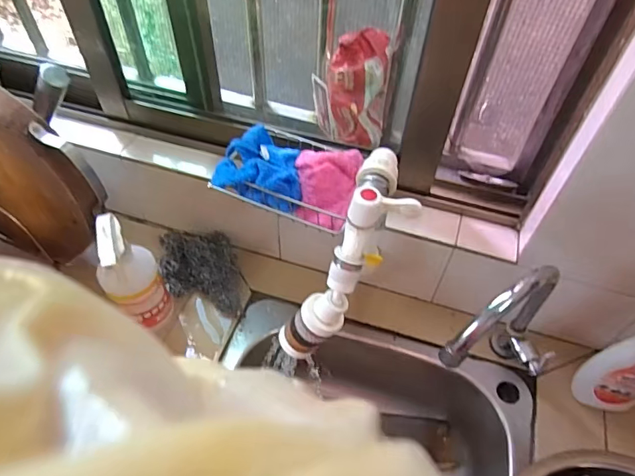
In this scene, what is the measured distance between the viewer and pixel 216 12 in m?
1.26

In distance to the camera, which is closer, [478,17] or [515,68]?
[478,17]

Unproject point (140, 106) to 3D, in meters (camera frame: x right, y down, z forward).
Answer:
(-0.267, -0.198, 0.698)

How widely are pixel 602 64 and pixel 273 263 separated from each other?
0.52m

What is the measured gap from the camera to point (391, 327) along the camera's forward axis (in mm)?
689

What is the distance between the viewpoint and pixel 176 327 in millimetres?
689

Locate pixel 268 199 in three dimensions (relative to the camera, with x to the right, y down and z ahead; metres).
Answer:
(-0.059, -0.046, 0.554)

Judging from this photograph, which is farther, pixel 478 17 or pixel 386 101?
pixel 386 101

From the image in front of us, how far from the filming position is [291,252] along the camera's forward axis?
0.74 meters

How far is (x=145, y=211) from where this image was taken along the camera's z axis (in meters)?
0.79

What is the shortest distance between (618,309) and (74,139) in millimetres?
781

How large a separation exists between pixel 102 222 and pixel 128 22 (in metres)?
0.37

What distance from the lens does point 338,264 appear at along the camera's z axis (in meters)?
0.42

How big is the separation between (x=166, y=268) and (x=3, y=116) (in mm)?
275

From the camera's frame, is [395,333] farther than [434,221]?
Yes

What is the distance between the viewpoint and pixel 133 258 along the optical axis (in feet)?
1.88

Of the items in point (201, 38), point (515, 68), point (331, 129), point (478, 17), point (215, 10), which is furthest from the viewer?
point (215, 10)

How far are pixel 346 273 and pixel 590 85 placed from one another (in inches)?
12.82

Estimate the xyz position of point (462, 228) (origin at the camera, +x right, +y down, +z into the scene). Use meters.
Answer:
(0.194, -0.013, 0.618)

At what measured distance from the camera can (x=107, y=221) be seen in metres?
0.54

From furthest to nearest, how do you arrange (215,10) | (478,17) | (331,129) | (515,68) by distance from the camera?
(215,10) → (515,68) → (331,129) → (478,17)

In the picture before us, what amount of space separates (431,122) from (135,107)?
436 millimetres

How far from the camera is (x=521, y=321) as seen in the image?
602 millimetres
